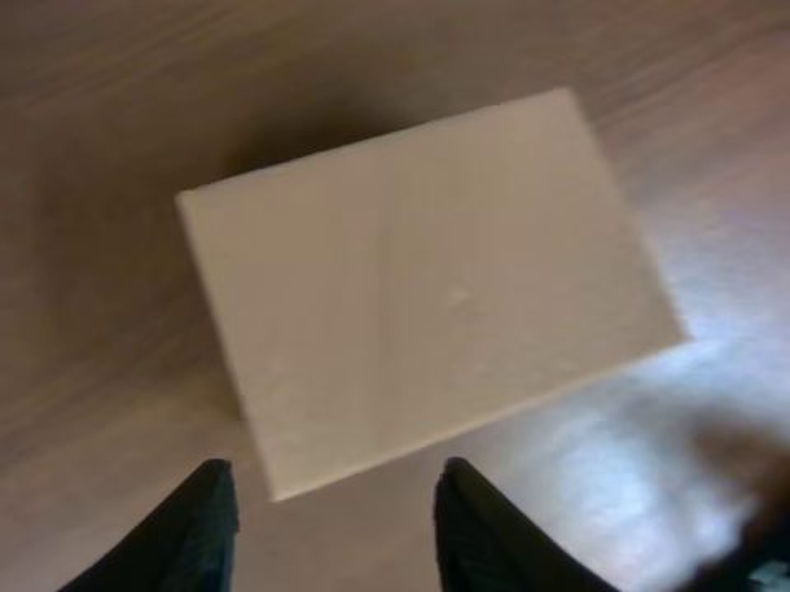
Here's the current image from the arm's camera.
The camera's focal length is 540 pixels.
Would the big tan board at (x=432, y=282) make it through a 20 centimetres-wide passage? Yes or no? yes
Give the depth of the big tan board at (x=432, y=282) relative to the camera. 23.3 centimetres
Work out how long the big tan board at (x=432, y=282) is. 19.6 centimetres
